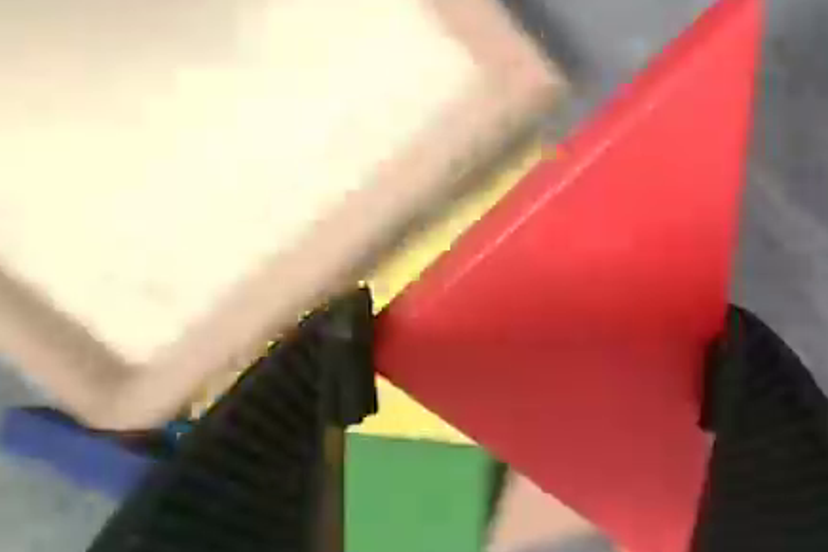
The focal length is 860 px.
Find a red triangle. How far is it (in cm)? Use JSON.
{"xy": [555, 336], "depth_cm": 12.1}
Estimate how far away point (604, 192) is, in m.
0.115
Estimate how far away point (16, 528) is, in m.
0.202
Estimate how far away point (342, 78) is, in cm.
16.0
